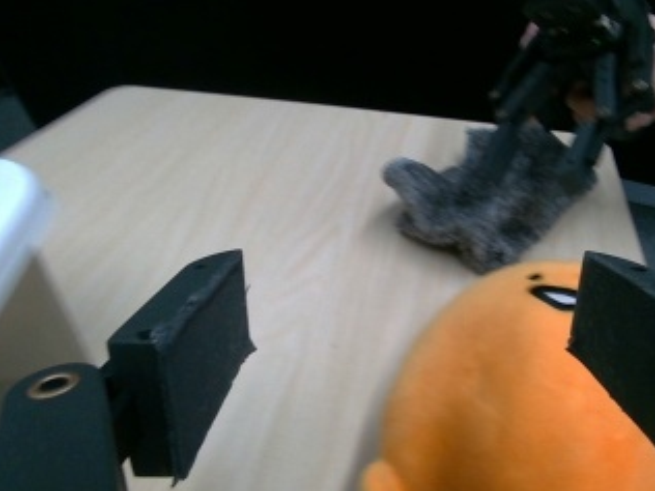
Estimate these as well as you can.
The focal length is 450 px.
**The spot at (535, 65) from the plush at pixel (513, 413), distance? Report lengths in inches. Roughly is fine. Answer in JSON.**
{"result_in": 10}

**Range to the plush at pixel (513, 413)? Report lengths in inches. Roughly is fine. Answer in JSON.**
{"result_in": 6}

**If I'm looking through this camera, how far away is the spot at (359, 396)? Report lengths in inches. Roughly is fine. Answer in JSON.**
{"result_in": 10}

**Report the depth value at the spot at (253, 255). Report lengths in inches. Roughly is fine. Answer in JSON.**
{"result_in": 14}

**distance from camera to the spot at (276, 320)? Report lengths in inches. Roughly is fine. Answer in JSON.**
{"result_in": 12}

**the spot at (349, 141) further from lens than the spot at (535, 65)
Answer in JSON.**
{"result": true}

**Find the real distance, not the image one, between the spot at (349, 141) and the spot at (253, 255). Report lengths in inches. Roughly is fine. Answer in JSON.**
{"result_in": 7}

